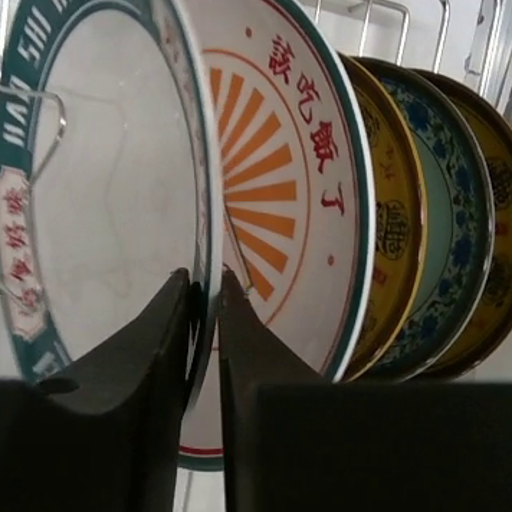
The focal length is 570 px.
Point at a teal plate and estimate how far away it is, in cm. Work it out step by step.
Pixel: (460, 199)
Edges: (425, 81), (432, 363)
Apparent size = sqrt((432 - 425)**2 + (363 - 81)**2) = 282 px
Actual size ~ 11.3 cm
Distance = focal length * actual size / apparent size = 570 * 11.3 / 282 = 22.8 cm
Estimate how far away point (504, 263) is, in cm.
23.5
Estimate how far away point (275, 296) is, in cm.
18.5
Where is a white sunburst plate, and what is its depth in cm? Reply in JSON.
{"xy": [294, 148], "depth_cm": 17.8}
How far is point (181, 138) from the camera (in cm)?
16.5
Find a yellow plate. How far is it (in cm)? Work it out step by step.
Pixel: (399, 192)
Edges: (382, 87), (386, 348)
Apparent size = sqrt((386 - 382)**2 + (348 - 87)**2) = 261 px
Actual size ~ 9.4 cm
Distance = focal length * actual size / apparent size = 570 * 9.4 / 261 = 20.5 cm
